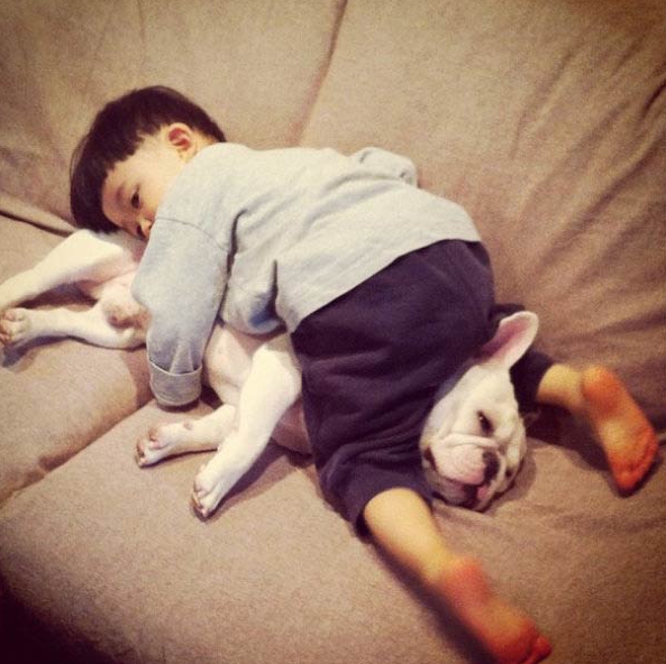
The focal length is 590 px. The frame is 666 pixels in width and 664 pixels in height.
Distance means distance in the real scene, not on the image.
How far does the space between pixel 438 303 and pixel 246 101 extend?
2.00 ft

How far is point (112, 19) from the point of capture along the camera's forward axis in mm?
1250

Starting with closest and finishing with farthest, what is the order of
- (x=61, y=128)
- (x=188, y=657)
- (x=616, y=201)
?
1. (x=188, y=657)
2. (x=616, y=201)
3. (x=61, y=128)

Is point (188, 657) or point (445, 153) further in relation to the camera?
point (445, 153)

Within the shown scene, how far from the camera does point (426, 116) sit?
0.99m

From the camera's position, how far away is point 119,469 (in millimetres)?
892

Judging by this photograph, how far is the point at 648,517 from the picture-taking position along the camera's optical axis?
2.54ft

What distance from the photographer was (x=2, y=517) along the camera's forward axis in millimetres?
851

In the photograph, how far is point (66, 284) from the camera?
3.81ft

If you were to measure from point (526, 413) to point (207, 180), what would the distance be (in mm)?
628

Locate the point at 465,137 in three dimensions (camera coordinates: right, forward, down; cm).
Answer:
(21, 95, -31)

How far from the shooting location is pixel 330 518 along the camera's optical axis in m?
0.83

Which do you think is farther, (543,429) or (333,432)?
(543,429)

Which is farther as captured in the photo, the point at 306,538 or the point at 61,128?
the point at 61,128

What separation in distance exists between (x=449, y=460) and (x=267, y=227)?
16.8 inches

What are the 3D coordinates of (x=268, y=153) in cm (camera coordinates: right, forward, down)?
(-10, 96, -29)

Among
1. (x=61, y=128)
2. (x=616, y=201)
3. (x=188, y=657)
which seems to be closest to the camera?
(x=188, y=657)

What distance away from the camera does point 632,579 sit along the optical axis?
72cm

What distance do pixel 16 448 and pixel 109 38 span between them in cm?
87

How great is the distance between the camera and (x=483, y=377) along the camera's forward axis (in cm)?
86

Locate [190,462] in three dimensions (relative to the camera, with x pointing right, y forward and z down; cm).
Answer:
(-22, 92, 20)

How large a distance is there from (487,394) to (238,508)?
15.3 inches

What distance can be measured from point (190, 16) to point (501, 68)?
64cm
